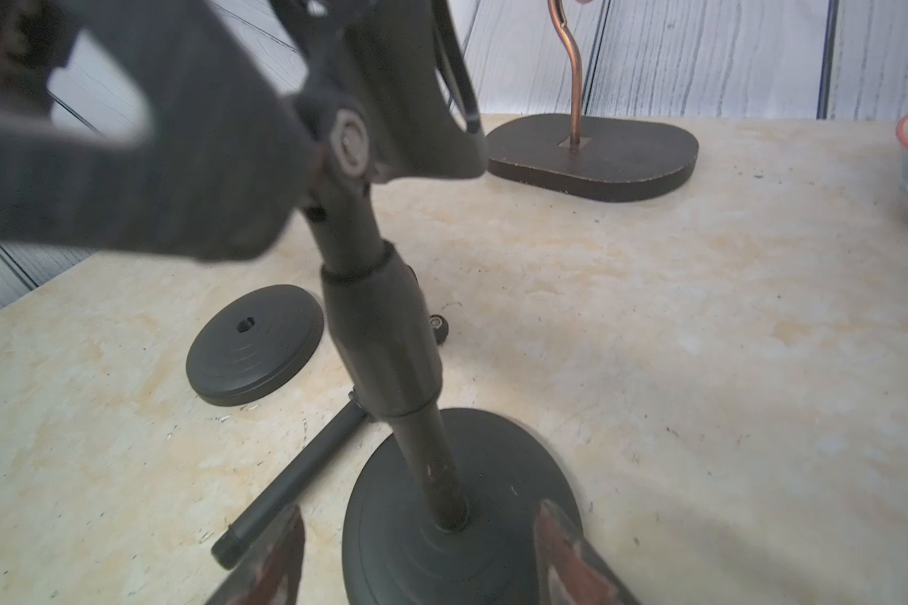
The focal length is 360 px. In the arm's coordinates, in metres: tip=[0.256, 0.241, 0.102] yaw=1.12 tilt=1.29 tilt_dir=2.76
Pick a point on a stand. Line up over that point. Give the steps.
Stand: pixel (380, 341)
Where the gripper would land: (466, 582)
Gap right in the image ≈ 0.001 m
Gap up in the image ≈ 0.017 m
Image right, in the arm's axes = (cos(yaw), sin(yaw)) = (cos(1.12), sin(1.12)) = (0.436, 0.900)
Image up, in the arm's axes = (-sin(yaw), cos(yaw)) = (-0.900, 0.436)
Move = gap right × image right + gap up × image up = 0.001 × (0.436, 0.900) + 0.017 × (-0.900, 0.436) = (-0.015, 0.008) m
New position = tip + move = (0.256, 0.241) + (-0.015, 0.008) = (0.241, 0.249) m
Length of the move = √((-0.015)² + 0.008²) = 0.017 m
Lined up before moving (within 0.02 m)? 0.017 < 0.02, so yes
